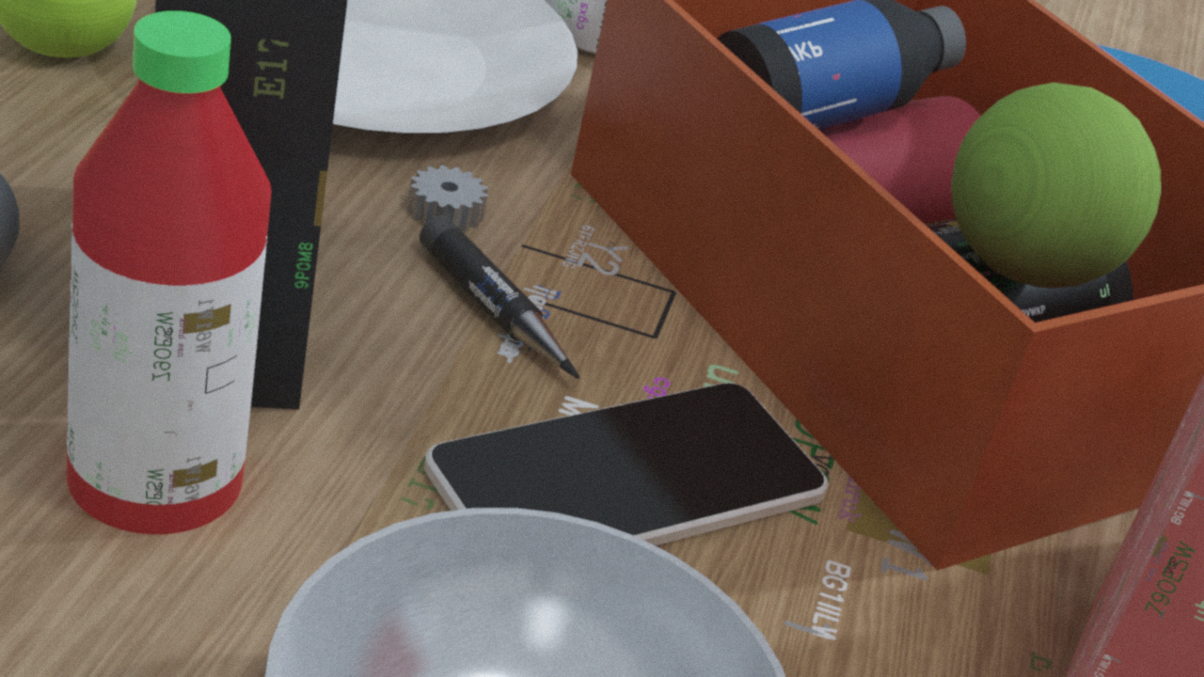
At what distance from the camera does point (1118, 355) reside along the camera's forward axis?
0.707 meters

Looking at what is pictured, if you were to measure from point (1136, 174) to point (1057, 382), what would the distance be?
0.299ft

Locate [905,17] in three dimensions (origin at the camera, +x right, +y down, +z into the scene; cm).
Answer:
(14.0, -14.9, 85.1)

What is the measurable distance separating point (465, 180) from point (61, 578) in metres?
0.309

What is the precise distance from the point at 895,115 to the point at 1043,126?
0.182 m

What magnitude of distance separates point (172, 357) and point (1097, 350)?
34.1 centimetres

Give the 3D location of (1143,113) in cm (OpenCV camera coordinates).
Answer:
(25.2, -10.5, 85.8)

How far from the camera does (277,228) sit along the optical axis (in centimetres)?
68.7

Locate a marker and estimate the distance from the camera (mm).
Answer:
(492, 290), 807 mm

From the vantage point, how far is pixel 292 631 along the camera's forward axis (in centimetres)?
57.5

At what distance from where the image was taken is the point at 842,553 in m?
0.733

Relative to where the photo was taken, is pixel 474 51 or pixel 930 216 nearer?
pixel 930 216

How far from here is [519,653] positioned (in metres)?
0.638

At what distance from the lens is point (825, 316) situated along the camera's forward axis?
0.769 m

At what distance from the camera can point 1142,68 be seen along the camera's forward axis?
3.711 feet

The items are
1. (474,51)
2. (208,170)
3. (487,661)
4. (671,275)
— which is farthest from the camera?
(474,51)

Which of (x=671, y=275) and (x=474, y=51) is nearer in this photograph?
(x=671, y=275)

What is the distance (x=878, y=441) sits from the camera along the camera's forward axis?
754 millimetres

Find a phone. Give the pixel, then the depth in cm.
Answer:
(639, 465), 74.0 cm
